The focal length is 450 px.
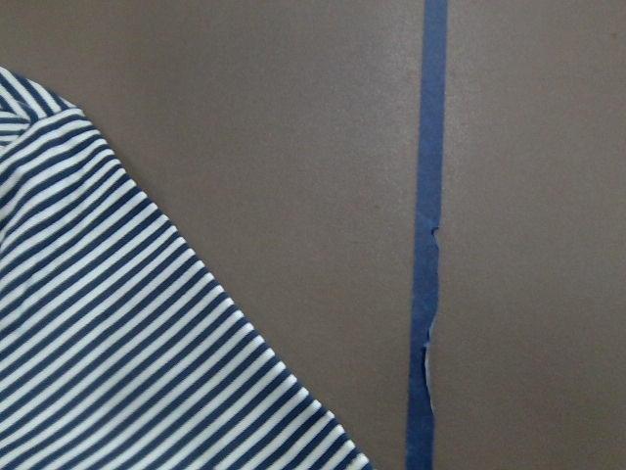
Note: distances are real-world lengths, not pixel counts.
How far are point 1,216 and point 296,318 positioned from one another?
0.120 meters

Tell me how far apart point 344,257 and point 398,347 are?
4.0 cm

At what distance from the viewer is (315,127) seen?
0.629 feet

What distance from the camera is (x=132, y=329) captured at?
17.3 cm

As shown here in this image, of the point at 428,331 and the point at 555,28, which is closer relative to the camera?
the point at 428,331

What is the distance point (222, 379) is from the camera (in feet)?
0.553

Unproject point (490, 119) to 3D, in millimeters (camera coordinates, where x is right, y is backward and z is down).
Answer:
(74, -190, -48)

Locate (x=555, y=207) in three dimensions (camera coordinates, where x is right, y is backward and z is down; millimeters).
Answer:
(97, -182, -11)

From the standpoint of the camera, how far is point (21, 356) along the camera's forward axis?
0.556 feet

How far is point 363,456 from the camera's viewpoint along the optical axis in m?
0.160

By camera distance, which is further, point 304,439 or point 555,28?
point 555,28

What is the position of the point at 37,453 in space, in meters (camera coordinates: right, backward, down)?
(-0.100, -0.163, 0.080)

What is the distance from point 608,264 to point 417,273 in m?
0.075

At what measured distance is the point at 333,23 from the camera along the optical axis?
0.663 feet

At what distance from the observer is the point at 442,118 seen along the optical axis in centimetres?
19.1

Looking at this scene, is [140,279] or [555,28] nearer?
[140,279]

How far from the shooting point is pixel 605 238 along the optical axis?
0.178 metres

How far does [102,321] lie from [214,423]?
0.189ft

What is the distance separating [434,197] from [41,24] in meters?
0.193

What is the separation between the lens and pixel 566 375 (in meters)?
0.168

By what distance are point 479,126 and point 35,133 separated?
18.0 centimetres
